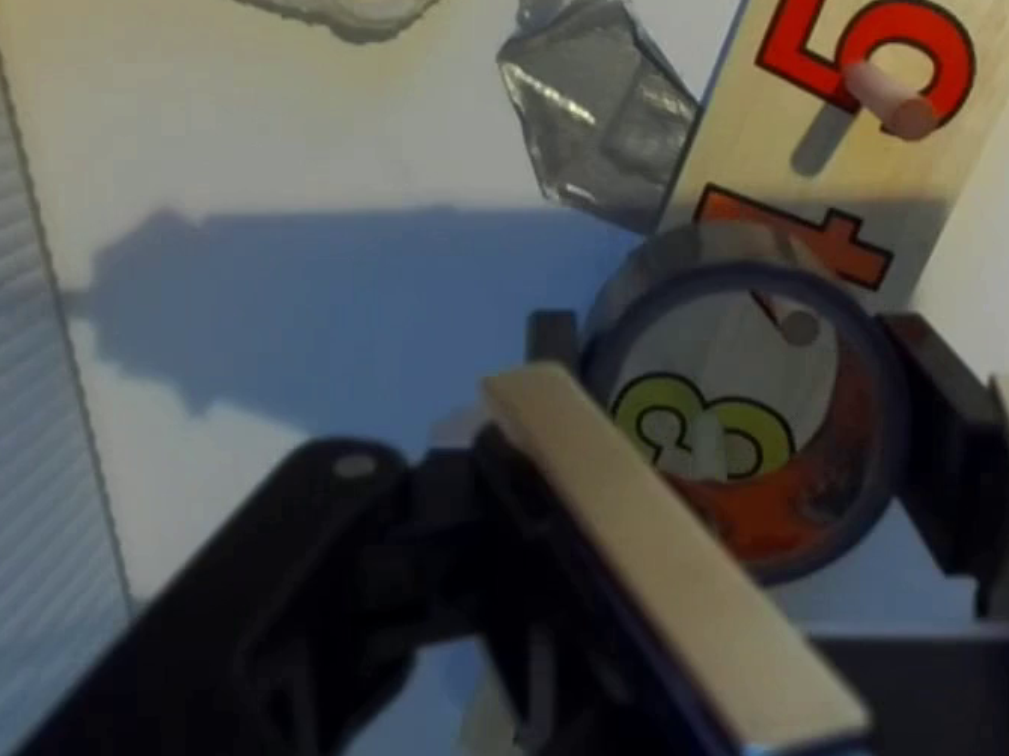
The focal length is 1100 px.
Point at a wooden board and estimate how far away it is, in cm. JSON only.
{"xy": [794, 161], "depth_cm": 22.9}
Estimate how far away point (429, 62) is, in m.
0.244
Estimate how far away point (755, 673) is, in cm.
7.6
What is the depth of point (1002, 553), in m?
0.129
